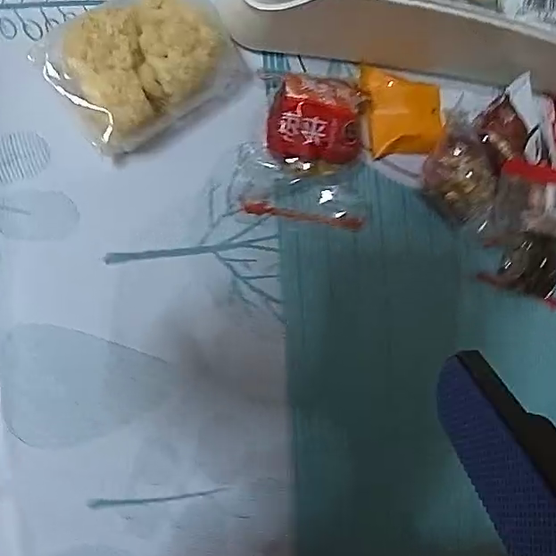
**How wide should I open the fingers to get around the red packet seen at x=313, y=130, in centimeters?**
4.5cm

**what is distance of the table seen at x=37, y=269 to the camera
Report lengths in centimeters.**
24.1cm

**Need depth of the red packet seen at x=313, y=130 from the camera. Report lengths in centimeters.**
25.2cm

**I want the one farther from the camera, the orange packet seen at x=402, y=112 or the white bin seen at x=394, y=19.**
the orange packet

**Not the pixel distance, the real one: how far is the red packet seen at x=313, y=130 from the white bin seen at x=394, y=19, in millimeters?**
64mm

